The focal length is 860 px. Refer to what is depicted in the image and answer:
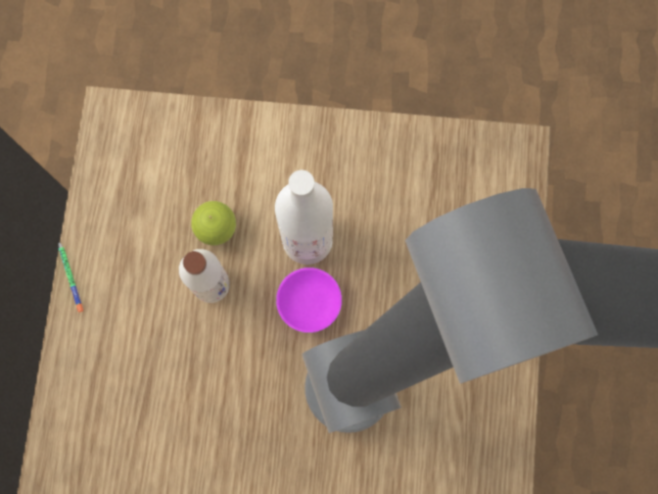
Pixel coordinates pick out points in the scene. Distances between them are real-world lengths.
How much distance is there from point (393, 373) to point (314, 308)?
0.51 meters

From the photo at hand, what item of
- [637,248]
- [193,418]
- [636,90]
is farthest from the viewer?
[636,90]

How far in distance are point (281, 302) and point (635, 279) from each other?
0.73 meters

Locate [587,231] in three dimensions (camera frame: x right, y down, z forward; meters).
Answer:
(0.660, -0.039, 2.220)

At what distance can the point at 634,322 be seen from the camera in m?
0.59

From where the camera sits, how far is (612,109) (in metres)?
2.29

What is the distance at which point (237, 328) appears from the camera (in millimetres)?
1274

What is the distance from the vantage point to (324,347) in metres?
1.04

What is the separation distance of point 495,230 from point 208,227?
758mm

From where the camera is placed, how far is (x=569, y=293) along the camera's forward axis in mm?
545

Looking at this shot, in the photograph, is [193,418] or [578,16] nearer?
[193,418]

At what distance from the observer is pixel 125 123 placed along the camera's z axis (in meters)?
1.34

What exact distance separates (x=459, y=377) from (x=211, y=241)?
74.5cm

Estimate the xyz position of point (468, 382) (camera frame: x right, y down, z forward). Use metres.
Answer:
(0.202, 0.197, 1.258)

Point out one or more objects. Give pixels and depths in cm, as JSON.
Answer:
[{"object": "pen", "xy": [70, 277], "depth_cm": 128.2}, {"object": "bottle", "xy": [204, 275], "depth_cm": 114.8}, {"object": "bowl", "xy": [308, 300], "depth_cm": 127.9}]

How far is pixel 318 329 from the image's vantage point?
4.103 feet

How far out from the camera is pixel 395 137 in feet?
4.39

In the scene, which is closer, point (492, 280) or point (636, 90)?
point (492, 280)
